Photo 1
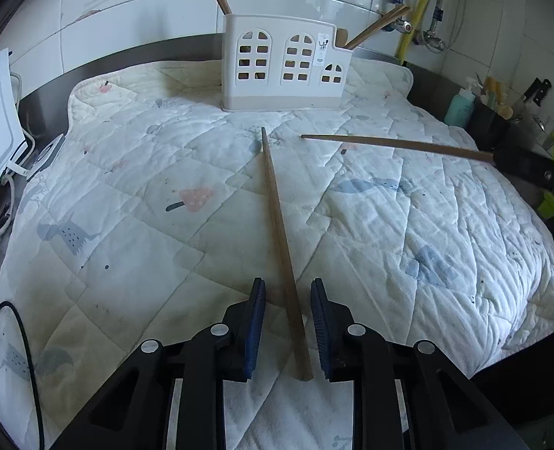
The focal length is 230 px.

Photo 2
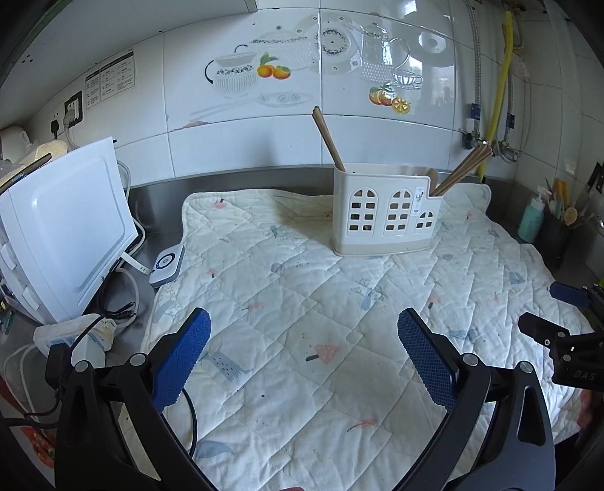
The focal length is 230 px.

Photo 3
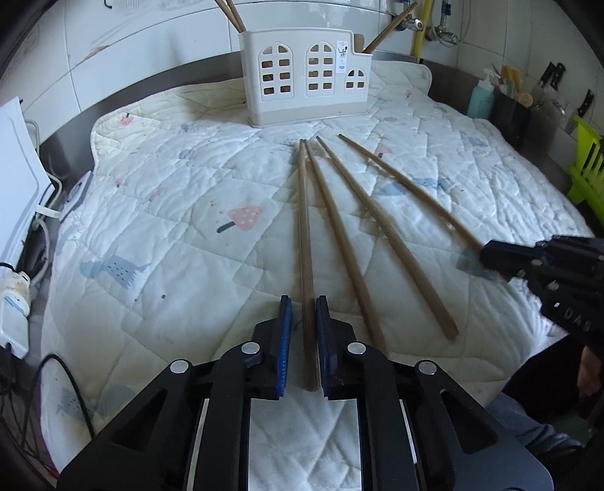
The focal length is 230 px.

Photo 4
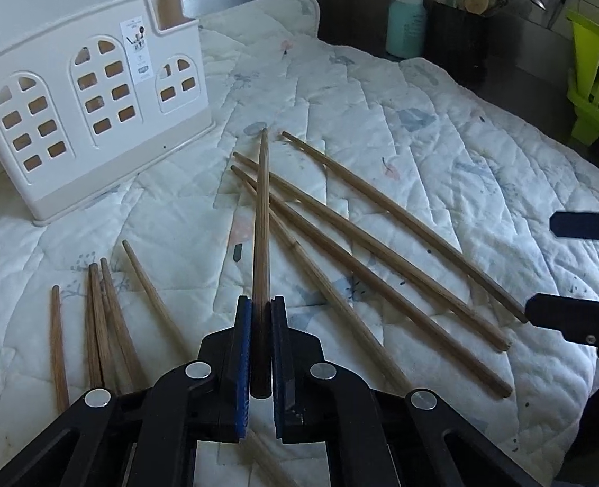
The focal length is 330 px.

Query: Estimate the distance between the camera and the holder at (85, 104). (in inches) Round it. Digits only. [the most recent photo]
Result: 7
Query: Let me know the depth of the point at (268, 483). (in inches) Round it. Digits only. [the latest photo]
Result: 4
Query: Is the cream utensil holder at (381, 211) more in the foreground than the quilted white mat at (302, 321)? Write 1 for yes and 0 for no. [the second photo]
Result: 0
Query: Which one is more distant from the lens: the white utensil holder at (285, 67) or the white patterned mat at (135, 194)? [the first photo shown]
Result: white utensil holder
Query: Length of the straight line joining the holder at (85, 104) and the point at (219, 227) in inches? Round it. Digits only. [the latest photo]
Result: 5
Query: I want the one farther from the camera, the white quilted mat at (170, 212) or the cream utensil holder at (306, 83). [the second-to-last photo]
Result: cream utensil holder
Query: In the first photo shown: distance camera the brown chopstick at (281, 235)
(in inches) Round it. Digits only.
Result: 6
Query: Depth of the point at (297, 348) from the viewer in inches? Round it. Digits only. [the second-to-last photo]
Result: 4
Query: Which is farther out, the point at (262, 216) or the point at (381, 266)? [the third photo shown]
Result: point at (262, 216)
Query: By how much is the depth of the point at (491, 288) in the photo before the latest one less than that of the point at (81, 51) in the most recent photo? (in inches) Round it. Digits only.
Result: 1
